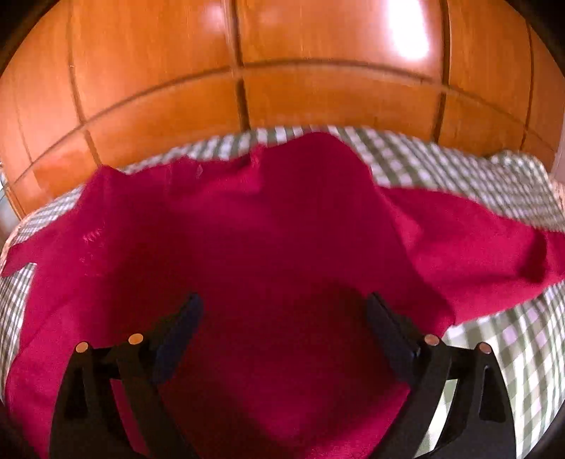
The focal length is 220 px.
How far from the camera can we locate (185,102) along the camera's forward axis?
31.0 centimetres

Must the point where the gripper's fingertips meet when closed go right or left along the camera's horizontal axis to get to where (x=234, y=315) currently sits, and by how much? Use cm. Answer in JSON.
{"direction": "left", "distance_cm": 3.1}

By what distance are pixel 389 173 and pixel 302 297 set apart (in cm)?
19.3

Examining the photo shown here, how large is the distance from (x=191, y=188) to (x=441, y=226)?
24.5 cm

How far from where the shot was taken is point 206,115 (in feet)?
1.083

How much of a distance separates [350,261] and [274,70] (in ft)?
1.062

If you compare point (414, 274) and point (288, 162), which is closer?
point (414, 274)

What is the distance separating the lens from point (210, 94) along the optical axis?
0.995ft

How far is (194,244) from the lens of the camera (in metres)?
0.162

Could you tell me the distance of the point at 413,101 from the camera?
0.287 m

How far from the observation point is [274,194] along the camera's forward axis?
0.618 feet

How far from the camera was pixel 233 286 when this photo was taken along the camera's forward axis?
0.139 meters

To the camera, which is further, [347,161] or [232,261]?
[347,161]

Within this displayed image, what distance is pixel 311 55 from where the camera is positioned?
255 mm

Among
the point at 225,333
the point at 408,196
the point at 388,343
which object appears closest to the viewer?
the point at 388,343

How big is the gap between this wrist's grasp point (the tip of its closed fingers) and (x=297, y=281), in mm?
17

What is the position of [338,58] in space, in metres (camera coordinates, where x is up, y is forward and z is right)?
(0.295, 0.255, 0.092)

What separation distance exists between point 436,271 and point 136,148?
1.762 ft

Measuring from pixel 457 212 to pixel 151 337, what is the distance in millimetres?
261

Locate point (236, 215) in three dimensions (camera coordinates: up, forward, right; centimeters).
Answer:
(1.9, 17.8, -3.8)

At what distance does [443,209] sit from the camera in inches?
6.78

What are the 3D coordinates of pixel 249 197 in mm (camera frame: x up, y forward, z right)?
(37, 190, -29)

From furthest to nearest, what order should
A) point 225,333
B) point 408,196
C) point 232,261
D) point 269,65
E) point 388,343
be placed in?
point 269,65, point 408,196, point 232,261, point 225,333, point 388,343

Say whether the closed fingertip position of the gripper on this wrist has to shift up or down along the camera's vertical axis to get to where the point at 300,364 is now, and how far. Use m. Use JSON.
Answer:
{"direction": "down", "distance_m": 0.032}

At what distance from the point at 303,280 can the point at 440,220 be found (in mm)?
142

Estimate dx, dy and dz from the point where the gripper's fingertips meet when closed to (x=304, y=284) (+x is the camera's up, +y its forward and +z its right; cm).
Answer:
(0.7, 0.9, 1.3)

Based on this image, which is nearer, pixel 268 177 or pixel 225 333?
pixel 225 333
